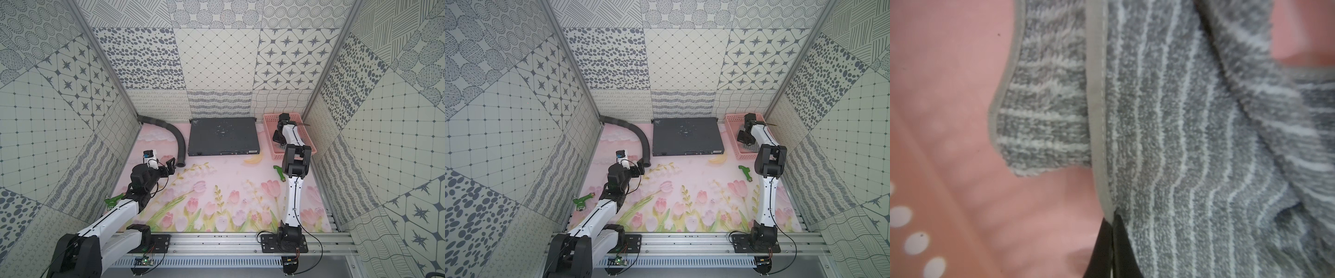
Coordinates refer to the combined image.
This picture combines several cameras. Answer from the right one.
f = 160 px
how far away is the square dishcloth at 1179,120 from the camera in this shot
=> About 0.079 metres.
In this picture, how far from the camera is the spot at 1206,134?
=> About 0.081 metres.
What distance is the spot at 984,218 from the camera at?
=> About 0.096 metres.
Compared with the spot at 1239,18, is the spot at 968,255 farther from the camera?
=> Yes.
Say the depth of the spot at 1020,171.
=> About 0.082 metres.
